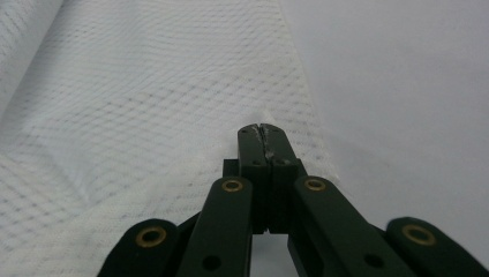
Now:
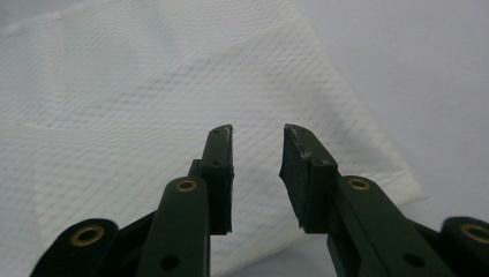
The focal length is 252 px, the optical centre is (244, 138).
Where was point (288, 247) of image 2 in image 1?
hidden
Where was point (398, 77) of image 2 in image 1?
[413, 41]
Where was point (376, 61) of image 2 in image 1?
[388, 25]
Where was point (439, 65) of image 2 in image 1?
[460, 24]
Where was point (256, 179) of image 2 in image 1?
hidden
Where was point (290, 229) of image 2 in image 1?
hidden
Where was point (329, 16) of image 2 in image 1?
out of view
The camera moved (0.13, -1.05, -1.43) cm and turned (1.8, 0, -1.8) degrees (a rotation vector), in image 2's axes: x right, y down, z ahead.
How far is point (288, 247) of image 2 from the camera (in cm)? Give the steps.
Match in image 1: hidden, so can't triangulate
Depth by eye ≈ 13.1 cm
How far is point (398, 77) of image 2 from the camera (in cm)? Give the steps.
Match in image 1: (413, 41)
Lens distortion: small
Corrected for the turn = (413, 41) rotated by (-1.8, 0, 1.8) degrees = (414, 55)
Disparity in y = 55 - 77 = -22 px
Pixels from centre = 55 - 138 = -83 px
Depth = (focal length * move down - pixels from centre * move ahead) / disparity = (252 * (-1.05) - (-83) * (-1.43)) / (-22) = (-264.6 - 118.69) / (-22) = -383.29 / (-22) = 17.4 cm
